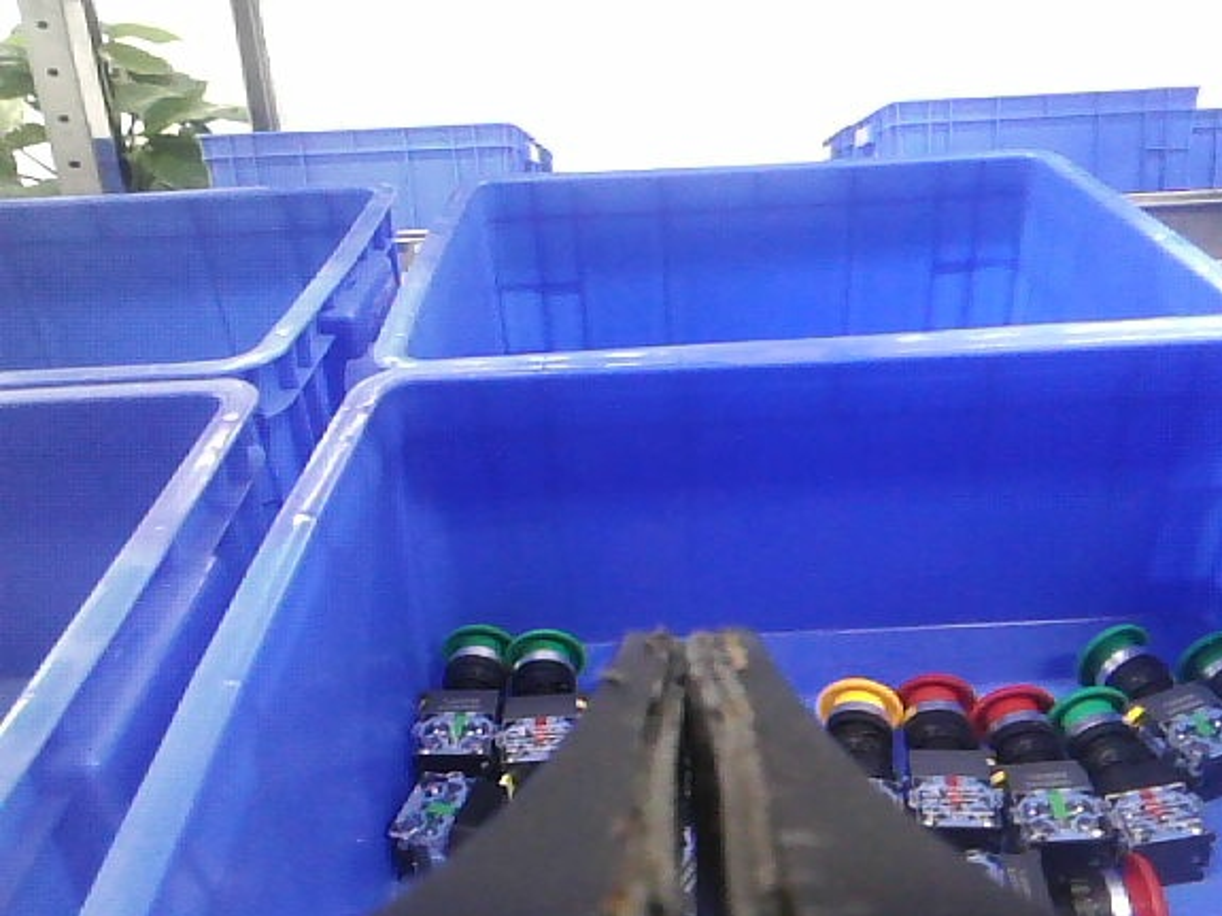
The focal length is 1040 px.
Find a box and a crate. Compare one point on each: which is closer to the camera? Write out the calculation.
Box: at (1004, 245), depth ≈ 76.2 cm
Crate: at (961, 509), depth ≈ 50.3 cm
Depths: 50.3 < 76.2
Closer: crate
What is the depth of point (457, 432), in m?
0.47
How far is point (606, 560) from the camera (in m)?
0.51
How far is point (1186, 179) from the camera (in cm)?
147.4
